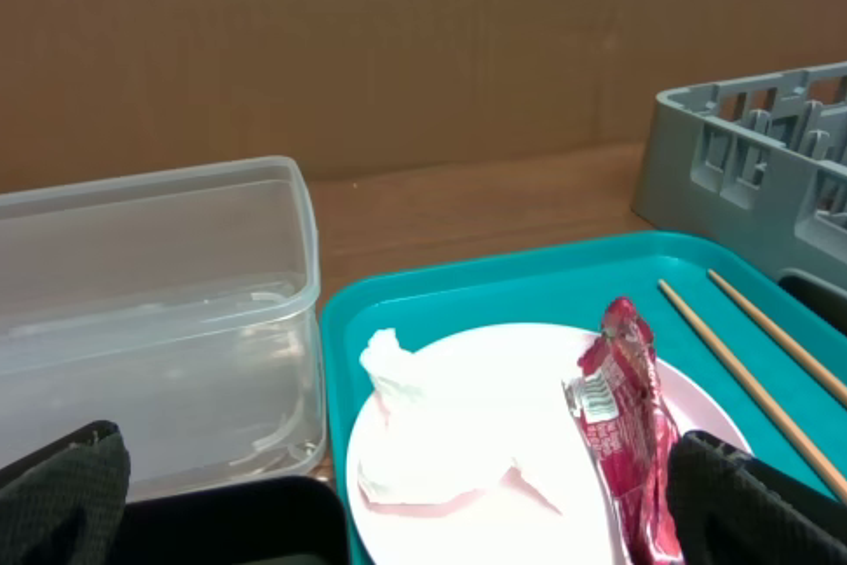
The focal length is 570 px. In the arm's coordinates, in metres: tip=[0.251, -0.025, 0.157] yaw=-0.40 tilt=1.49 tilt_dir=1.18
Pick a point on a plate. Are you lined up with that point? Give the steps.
Plate: at (497, 527)
Going straight down, the gripper lands: below the image
Error right in the image ~ 0.036 m
Error up in the image ~ 0.091 m
Image right, in the arm's axes = (cos(yaw), sin(yaw)) = (cos(-0.40), sin(-0.40)) = (0.921, -0.389)
Image up, in the arm's axes = (-sin(yaw), cos(yaw)) = (0.389, 0.921)
Move = error right * image right + error up * image up = 0.036 * (0.921, -0.389) + 0.091 * (0.389, 0.921) = (0.069, 0.070) m
Goal = tip + move = (0.251, -0.025) + (0.069, 0.070) = (0.320, 0.045) m
Distance to move = sqrt(0.069**2 + 0.070**2) = 0.098 m
Lined up (within 0.02 m)? 0.098 >= 0.02, so no
